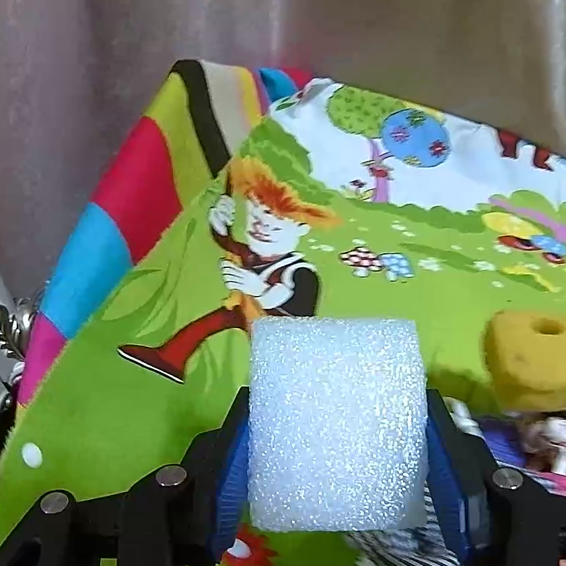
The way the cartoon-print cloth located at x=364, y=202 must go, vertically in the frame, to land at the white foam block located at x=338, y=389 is down.
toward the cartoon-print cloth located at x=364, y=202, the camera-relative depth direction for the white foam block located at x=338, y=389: farther
